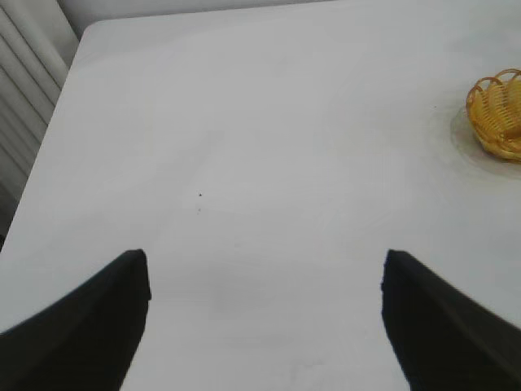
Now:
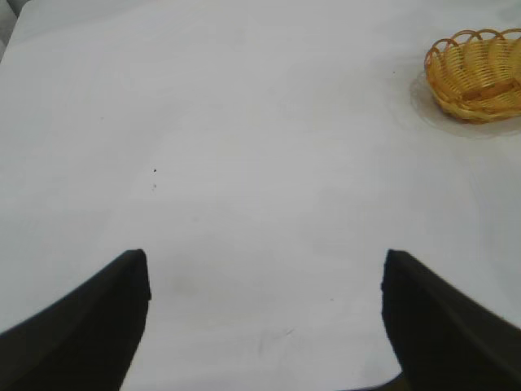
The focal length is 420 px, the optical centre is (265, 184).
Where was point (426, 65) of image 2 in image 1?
[468, 103]
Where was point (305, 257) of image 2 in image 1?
[338, 288]
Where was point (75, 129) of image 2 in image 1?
[128, 150]
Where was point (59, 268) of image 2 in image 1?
hidden
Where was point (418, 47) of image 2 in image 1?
[460, 83]
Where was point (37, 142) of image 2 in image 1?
[94, 160]
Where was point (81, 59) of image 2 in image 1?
[136, 84]
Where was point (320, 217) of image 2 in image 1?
[354, 248]
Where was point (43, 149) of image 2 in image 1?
[98, 167]
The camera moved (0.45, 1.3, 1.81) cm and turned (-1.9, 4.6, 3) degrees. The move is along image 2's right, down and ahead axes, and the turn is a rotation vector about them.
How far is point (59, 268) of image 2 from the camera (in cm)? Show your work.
Match in image 1: hidden, so can't triangulate
Estimated depth ≈ 35.8 cm
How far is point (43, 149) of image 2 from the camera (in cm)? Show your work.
Match in image 1: (98, 167)
Lens distortion: small
Without the rotation = (98, 167) rotated by (1.9, -4.6, -3) degrees = (56, 162)
Disparity in x = 56 - 43 = 13 px
Pixels from centre = 56 - 265 = -209 px
Depth = (focal length · move right - pixels from centre · move ahead) / disparity = (420 · 0.45 - (-209) · 1.81) / 13 = (189 - (-378.29)) / 13 = 567.29 / 13 = 43.6 cm
